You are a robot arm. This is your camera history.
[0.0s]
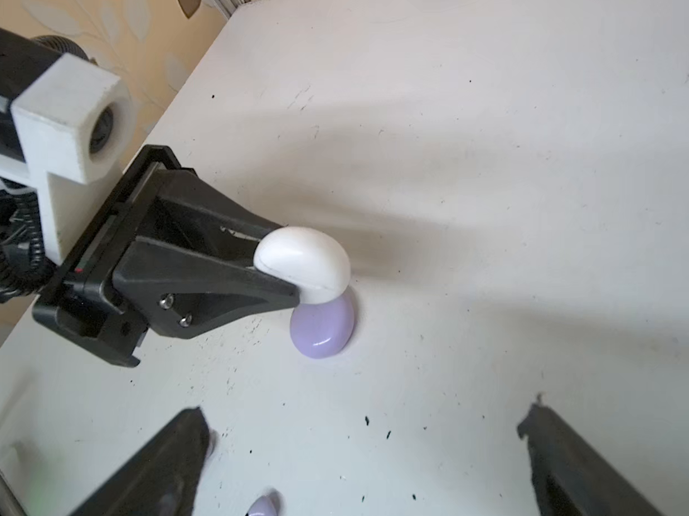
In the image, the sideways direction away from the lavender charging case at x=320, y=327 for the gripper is right.
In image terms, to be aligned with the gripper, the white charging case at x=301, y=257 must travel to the right.
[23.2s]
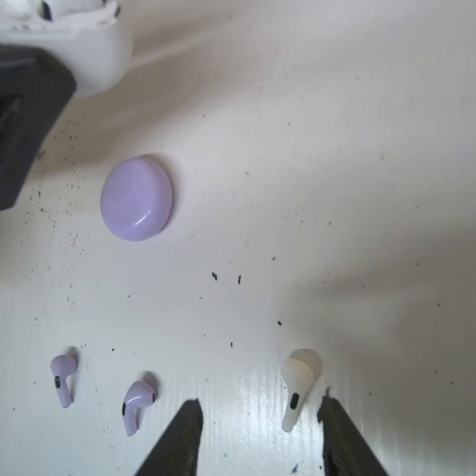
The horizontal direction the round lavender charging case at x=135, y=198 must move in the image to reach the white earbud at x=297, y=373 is right.
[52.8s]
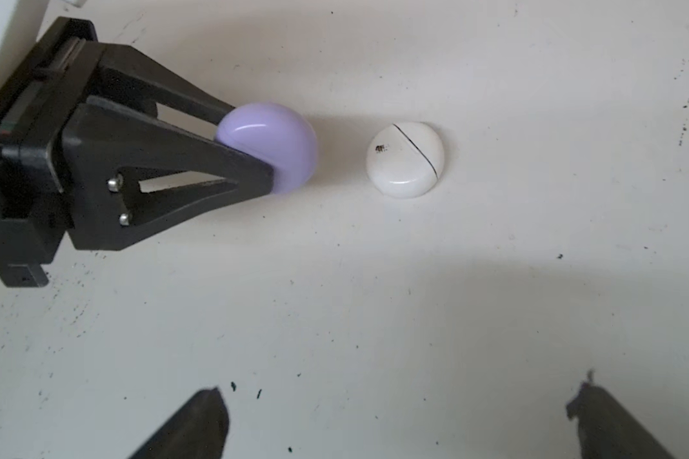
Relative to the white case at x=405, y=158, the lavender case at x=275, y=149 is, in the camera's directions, 2.4 inches left, 0.1 inches up and 2.4 inches back.
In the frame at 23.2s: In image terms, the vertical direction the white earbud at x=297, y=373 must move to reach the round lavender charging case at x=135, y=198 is up.
